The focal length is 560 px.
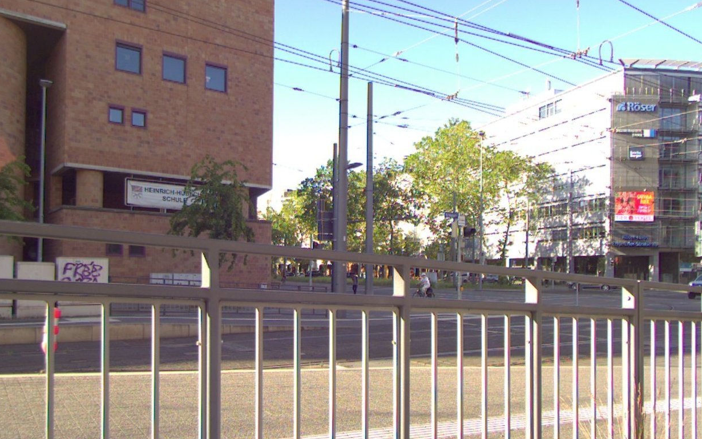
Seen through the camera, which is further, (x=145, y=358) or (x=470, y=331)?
(x=470, y=331)

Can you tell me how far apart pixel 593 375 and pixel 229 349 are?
5577 millimetres

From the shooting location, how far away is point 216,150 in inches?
1273

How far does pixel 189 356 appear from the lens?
835cm

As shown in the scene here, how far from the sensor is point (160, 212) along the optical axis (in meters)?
29.9

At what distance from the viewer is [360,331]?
12.3m

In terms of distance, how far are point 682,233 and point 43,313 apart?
7543cm

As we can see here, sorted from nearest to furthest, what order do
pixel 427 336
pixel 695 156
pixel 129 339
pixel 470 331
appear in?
1. pixel 129 339
2. pixel 427 336
3. pixel 470 331
4. pixel 695 156

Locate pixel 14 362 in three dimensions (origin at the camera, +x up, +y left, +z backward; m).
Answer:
(-1.87, 4.61, -7.15)

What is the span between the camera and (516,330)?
13223 millimetres

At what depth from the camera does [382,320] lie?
1515 cm

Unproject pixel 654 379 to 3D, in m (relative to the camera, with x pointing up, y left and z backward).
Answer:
(-1.76, -3.42, -6.65)

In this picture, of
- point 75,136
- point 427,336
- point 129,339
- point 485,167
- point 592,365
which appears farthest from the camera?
point 485,167

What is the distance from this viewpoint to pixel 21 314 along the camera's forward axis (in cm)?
1168

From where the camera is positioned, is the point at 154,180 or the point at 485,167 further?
the point at 485,167

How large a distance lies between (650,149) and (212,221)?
201 feet

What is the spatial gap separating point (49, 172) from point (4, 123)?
3.94 meters

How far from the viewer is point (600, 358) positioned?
30.6 feet

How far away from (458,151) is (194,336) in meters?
68.0

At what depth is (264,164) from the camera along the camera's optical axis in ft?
113

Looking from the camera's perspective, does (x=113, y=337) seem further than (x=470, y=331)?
No

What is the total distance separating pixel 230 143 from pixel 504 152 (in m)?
38.6

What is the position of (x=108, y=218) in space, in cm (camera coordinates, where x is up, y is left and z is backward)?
(5, 1256, -2803)
